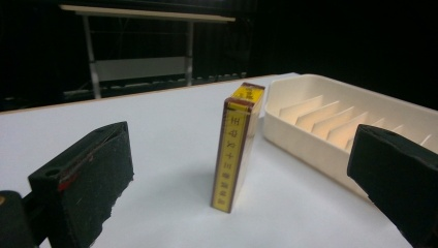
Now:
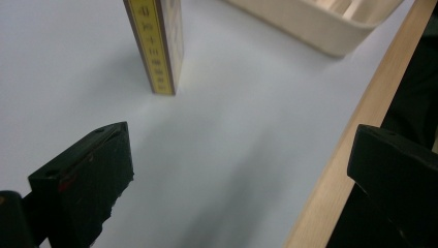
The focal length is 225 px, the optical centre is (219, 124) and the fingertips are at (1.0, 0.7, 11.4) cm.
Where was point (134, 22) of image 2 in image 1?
[223, 139]
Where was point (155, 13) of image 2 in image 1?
[241, 137]
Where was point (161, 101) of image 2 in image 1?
[216, 215]
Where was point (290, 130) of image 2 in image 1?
out of view
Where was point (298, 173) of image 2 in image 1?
out of view
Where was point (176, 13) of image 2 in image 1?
[249, 146]
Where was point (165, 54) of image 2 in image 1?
[236, 171]
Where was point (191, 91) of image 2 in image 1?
[245, 213]
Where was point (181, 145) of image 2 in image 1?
out of view
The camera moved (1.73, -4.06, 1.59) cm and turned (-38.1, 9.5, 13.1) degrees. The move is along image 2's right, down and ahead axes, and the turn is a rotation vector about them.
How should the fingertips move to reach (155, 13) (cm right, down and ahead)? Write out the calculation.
Same point in image 1: (241, 137)
Lens distortion: small
With the camera's turn undone = (241, 137) rotated by (38.1, -9.5, -13.1) degrees = (186, -33)
Disparity in y = -33 − 13 = -46 px
Pixels from centre = -33 − 124 = -157 px
Depth = (focal length × move down − pixels from centre × move ahead) / disparity = (225 × (-4.06) − (-157) × 1.59) / (-46) = (-913.5 − (-249.63)) / (-46) = -663.87 / (-46) = 14.4 cm
Right of the camera = (x − centre x) × depth / focal length = (155 − 219) × 14.4 / 225 = -4.1 cm
Down from the camera = (y − centre y) × depth / focal length = (13 − 124) × 14.4 / 225 = -7.1 cm
From the fingertips = (right, down, depth) − fingertips = (-4.1, -7.1, 14.4) − (1.0, 0.7, 11.4) = (-5.1, -7.8, 3.0) cm
Is that point where the fingertips would close? no
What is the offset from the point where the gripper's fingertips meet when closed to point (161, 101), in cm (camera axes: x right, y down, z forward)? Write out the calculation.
Same point in image 1: (216, 215)
Lens distortion: small
With the camera's turn undone = (216, 215) rotated by (38.1, -9.5, -13.1) degrees = (181, 63)
Disparity in y = 63 − 101 = -38 px
Pixels from centre = 63 − 124 = -61 px
Depth = (focal length × move down − pixels from centre × move ahead) / disparity = (225 × (-4.06) − (-61) × 1.59) / (-38) = (-913.5 − (-96.99)) / (-38) = -816.51 / (-38) = 21.5 cm
Right of the camera = (x − centre x) × depth / focal length = (161 − 219) × 21.5 / 225 = -5.5 cm
Down from the camera = (y − centre y) × depth / focal length = (101 − 124) × 21.5 / 225 = -2.2 cm
From the fingertips = (right, down, depth) − fingertips = (-5.5, -2.2, 21.5) − (1.0, 0.7, 11.4) = (-6.5, -2.9, 10.1) cm
Is that point where the fingertips would close? no
